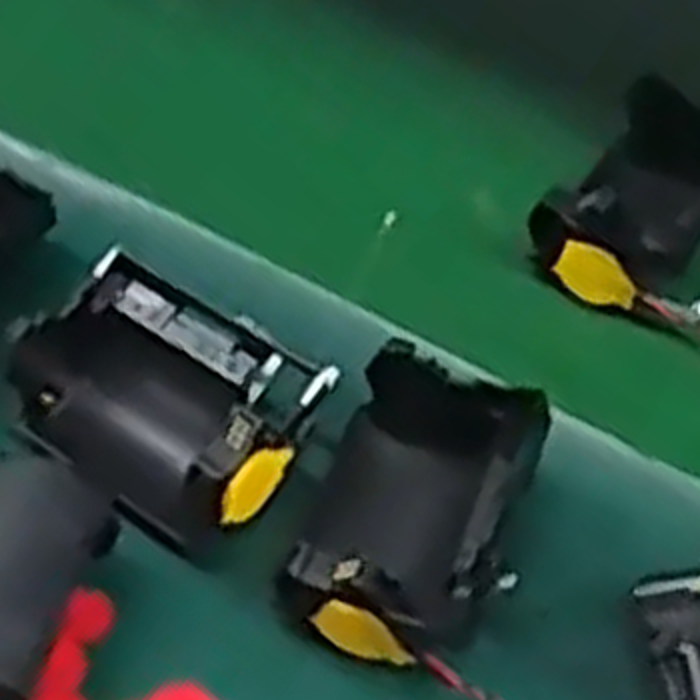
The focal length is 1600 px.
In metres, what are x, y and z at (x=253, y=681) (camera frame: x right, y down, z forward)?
(-0.023, 0.079, 0.377)

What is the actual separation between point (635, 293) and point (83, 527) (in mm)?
177

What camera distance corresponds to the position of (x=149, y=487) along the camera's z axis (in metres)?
0.380

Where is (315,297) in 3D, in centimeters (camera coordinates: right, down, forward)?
(-0.9, -1.4, 42.8)

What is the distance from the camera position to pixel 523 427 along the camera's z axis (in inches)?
15.39

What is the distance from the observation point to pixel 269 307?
43.0 centimetres

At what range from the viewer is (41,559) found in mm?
359

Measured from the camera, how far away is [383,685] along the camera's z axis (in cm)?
37.9

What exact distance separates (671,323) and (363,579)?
0.147 metres

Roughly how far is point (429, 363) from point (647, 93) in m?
0.138

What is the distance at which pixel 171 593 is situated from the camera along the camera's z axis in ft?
1.289

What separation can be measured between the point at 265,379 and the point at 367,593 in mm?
76

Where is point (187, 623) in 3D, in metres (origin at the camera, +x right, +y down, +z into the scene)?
(-0.040, 0.066, 0.387)

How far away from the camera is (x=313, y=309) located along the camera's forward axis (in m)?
0.428

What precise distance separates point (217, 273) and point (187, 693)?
0.117 m

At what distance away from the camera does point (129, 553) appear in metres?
0.398

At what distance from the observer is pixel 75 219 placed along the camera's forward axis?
0.446 metres
